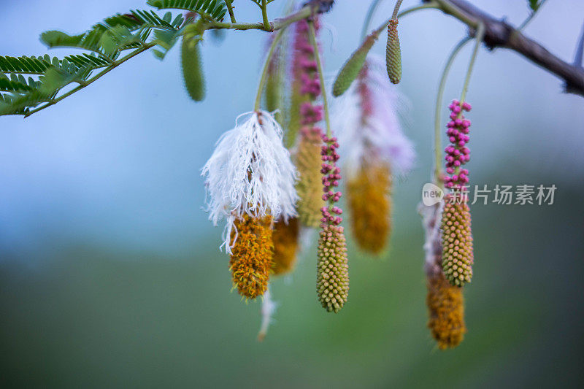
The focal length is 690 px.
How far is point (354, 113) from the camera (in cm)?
23.6
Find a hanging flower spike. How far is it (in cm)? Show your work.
Location: (307, 126)
Edge pixels: (303, 20), (313, 227)
Size in the image = sqrt((313 - 303)**2 + (227 - 20)**2) = 207 px
Actual size ~ 5.8 cm
Distance from the camera = focal length * actual size / size in the image = 690 * 5.8 / 207 = 19.3 cm
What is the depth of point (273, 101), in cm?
19.6
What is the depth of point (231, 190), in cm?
18.1
